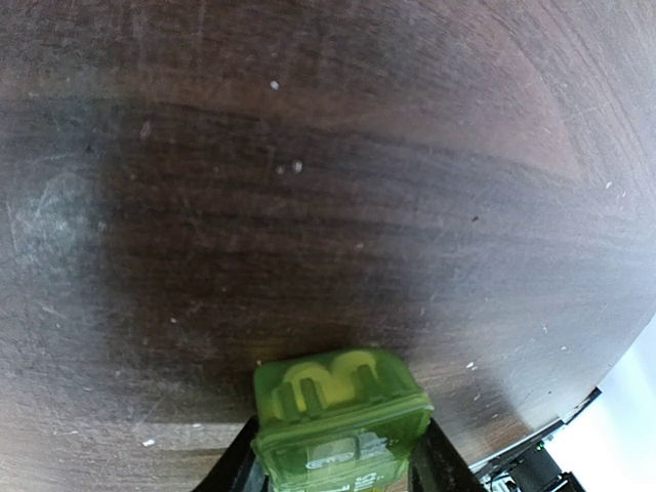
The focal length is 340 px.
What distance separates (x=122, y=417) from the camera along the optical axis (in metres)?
0.076

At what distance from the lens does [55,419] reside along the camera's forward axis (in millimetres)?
67

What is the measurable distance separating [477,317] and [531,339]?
6.2 cm

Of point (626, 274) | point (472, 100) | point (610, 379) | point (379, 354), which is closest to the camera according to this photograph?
point (472, 100)

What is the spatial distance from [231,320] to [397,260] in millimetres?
40

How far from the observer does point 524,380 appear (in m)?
0.180

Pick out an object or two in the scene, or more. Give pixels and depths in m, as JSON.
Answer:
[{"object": "dark brown wooden table", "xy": [308, 186], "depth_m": 0.060}]

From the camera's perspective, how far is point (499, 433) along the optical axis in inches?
9.71

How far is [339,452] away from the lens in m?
0.073

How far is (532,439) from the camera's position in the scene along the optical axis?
0.367 m

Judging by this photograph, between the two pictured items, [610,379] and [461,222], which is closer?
[461,222]

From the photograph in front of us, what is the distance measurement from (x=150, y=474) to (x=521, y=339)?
164mm

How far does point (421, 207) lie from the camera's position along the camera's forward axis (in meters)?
0.073

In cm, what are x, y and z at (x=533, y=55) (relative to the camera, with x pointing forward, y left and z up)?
(6.0, -4.4, 4.5)

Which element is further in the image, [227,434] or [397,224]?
[227,434]

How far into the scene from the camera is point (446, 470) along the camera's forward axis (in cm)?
6.3

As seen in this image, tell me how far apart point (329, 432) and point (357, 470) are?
0.027 m

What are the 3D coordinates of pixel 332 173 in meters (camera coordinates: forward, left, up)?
(0.060, 0.001, 0.015)
